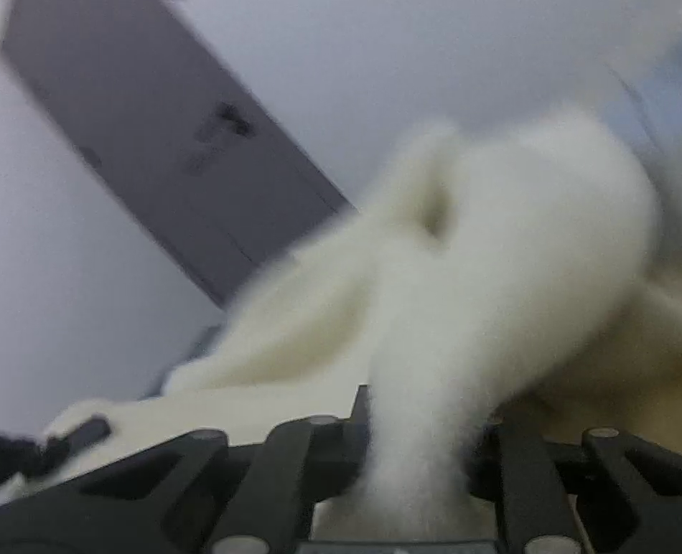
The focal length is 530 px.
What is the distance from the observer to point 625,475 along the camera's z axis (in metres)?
0.069

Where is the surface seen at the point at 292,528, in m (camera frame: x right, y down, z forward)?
(-0.007, 0.033, 0.063)

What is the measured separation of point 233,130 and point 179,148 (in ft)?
0.946

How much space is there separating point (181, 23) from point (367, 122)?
0.663 metres

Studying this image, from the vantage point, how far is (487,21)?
3.383 feet

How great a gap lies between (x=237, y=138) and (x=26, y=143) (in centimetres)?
104.4

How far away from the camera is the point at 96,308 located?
1.902 m

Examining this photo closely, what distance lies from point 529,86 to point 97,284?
5.546 ft

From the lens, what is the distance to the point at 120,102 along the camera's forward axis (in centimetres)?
173.1

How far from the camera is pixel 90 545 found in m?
0.055

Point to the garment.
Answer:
[504,271]

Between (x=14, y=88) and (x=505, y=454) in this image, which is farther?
(x=14, y=88)

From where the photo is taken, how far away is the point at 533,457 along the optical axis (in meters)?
0.082

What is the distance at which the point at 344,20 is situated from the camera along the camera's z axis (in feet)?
3.899

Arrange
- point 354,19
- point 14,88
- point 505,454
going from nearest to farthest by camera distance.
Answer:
point 505,454
point 354,19
point 14,88

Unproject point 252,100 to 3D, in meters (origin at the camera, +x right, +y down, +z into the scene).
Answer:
(-0.271, -0.520, 1.490)

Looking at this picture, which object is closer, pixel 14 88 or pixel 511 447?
pixel 511 447

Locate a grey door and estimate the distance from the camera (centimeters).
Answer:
[153, 135], 177.1 centimeters

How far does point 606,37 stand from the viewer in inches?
36.23
